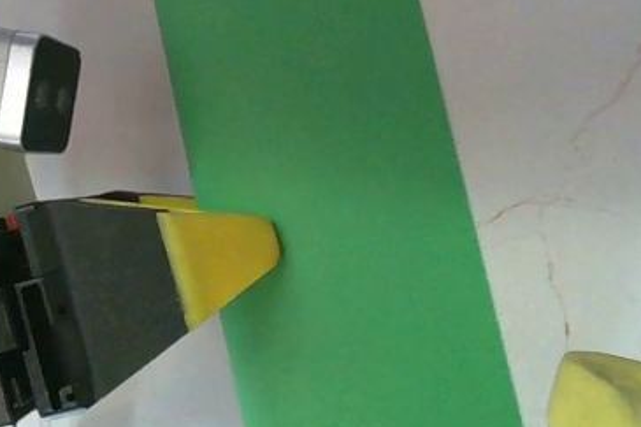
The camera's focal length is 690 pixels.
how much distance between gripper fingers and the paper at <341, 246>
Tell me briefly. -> 0.144 meters, roughly.
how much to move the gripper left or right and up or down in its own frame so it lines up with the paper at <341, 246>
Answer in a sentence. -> The gripper should go 0.037 meters right and 0.065 meters down.
